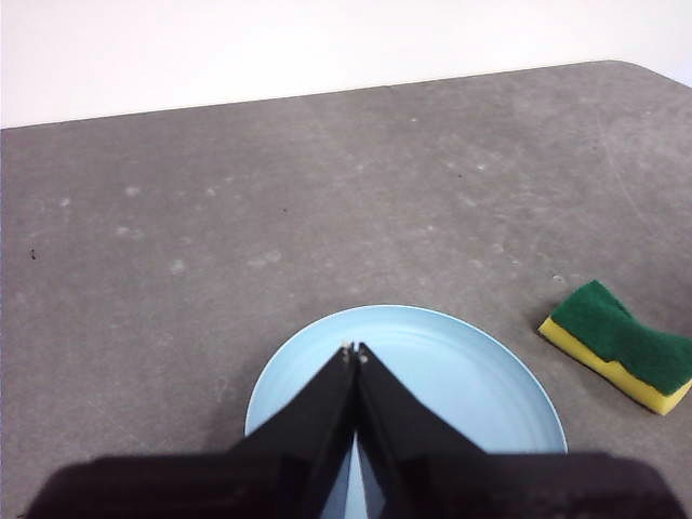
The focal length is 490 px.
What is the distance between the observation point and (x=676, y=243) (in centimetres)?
53.7

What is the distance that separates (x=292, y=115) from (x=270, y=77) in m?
0.066

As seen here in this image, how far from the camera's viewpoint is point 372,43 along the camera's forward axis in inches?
29.82

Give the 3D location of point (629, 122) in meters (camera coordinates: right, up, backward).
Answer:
(0.436, 0.218, -0.782)

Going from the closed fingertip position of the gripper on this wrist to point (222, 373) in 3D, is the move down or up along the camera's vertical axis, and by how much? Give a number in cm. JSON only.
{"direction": "down", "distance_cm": 5.7}

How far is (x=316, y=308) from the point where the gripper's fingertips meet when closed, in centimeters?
28.9

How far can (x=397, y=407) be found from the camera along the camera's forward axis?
94mm

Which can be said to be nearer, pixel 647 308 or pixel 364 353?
pixel 364 353

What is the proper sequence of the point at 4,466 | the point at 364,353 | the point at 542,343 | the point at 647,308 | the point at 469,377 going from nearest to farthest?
the point at 364,353 < the point at 4,466 < the point at 469,377 < the point at 542,343 < the point at 647,308

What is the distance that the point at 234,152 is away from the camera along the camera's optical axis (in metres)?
0.614

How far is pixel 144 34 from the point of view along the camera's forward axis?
61.7 cm

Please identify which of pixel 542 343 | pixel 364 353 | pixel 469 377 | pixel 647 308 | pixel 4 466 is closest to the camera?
pixel 364 353

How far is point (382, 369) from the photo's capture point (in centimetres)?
11.1

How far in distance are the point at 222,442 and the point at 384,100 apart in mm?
607

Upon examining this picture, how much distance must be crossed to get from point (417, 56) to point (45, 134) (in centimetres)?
55.2

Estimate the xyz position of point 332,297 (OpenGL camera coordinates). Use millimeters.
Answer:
(-19, -33, -432)

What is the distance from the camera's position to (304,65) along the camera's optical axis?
732mm

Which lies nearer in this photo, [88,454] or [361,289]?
[88,454]

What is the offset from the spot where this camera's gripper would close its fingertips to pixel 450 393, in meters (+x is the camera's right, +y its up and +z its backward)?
(0.070, -0.070, -0.225)

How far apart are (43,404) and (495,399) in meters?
0.310

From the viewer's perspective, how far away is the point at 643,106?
2.761 ft

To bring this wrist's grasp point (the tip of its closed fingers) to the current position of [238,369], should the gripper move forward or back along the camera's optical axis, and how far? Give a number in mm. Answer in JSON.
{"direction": "forward", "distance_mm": 233}

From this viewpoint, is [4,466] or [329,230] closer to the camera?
[4,466]

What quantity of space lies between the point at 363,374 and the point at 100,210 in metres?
0.477

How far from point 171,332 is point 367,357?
1.002ft

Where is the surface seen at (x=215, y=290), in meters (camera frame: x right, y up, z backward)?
(-0.121, -0.026, -0.427)

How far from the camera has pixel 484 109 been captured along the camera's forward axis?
78.0 cm
